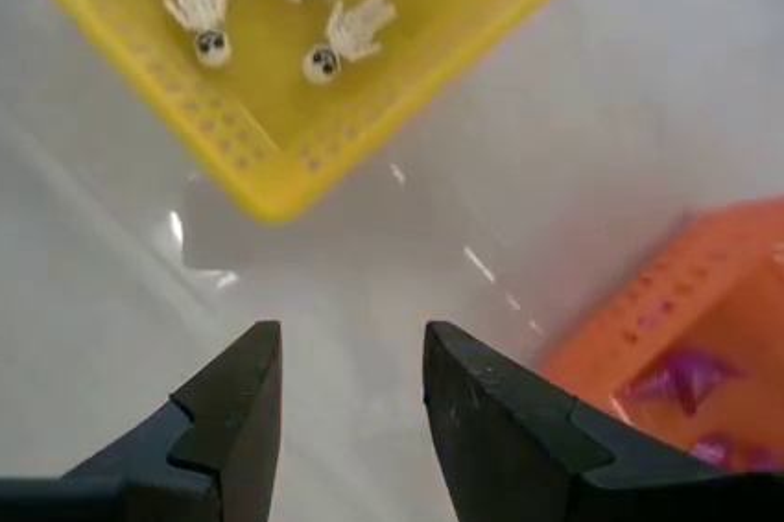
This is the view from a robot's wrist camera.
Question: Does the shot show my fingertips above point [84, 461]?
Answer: Yes

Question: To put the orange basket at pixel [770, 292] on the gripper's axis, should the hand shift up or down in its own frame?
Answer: Down

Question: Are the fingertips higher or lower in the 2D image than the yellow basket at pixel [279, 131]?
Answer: Lower

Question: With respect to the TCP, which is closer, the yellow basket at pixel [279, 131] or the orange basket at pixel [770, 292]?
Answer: The yellow basket

